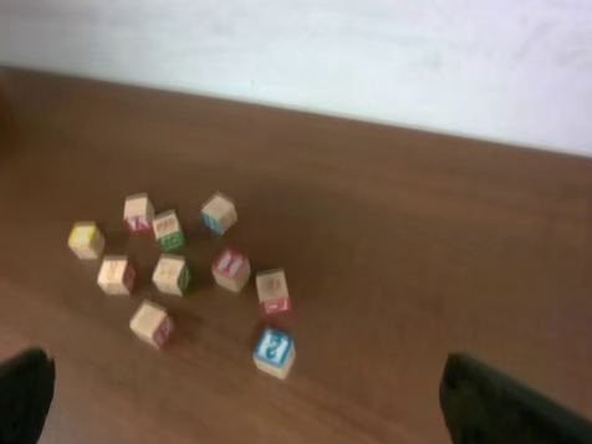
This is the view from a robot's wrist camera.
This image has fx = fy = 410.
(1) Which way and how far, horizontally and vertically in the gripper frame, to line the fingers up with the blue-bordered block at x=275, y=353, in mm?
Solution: right: 26 mm, down: 194 mm
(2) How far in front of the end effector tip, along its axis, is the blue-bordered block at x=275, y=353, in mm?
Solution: 218 mm
